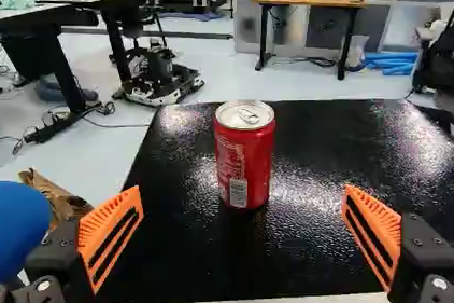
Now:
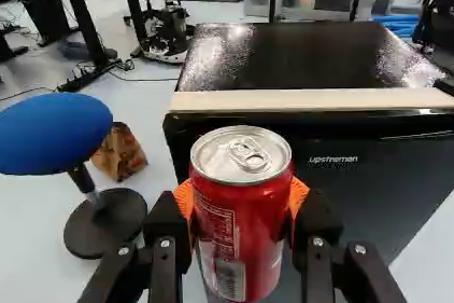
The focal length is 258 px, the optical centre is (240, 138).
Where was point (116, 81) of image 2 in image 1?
[92, 128]
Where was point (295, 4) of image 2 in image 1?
[285, 42]
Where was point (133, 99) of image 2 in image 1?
[107, 150]
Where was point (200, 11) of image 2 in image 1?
[190, 47]
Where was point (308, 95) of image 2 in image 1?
out of view
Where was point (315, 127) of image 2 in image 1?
out of view
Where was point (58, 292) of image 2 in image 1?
out of view
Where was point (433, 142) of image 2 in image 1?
out of view
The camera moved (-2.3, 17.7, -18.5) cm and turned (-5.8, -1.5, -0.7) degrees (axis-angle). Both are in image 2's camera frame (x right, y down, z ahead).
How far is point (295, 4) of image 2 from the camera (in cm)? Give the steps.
Match in image 1: (285, 42)
Lens distortion: small
Corrected for the turn = (285, 42) rotated by (5.8, 1.5, 0.7) degrees = (296, 11)
Shift in y = 11 - 4 = 7 px, too small to triangulate
Estimated depth ≈ 313.3 cm
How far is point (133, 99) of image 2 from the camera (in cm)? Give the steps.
Match in image 1: (107, 150)
Lens distortion: small
Corrected for the turn = (107, 150) rotated by (5.8, 1.5, 0.7) degrees = (115, 122)
Shift in y = 122 - 99 = 23 px
Pixels from centre = 122 - 138 = -16 px
Depth = (focal length × move down - pixels from centre × move ahead) / shift = (258 × 17.7 - (-16) × (-18.5)) / 23 = (4566.6 - 296) / 23 = 4270.6 / 23 = 185.7 cm
